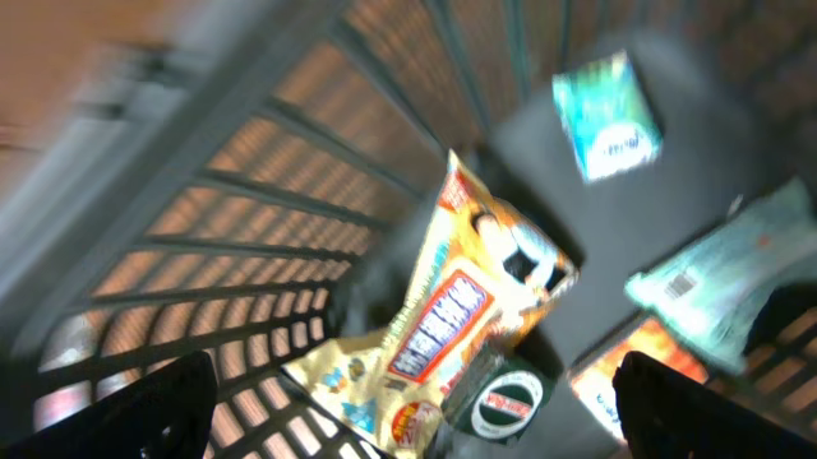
**Question:** Would the snack bag seen at (492, 274) come within reach after the fingertips travel 290 millimeters straight toward it?
A. No B. Yes
**Answer:** B

**Question:** Determine whether the snack bag seen at (492, 274) is down or up from the teal packet seen at (610, 128) in the image.
A. up B. down
**Answer:** B

**Question:** If you had to move the teal packet seen at (610, 128) by hand to line it up with the gripper, which sideways direction in the image would you move it?
A. left B. right
**Answer:** A

**Question:** From the wrist camera's view, toward which side should the green packet seen at (707, 288) be moved to get in line with the gripper?
A. right B. left
**Answer:** B

**Question:** In image coordinates, must the green packet seen at (707, 288) move up or down to reach the teal packet seen at (610, 128)?
A. down B. up
**Answer:** B

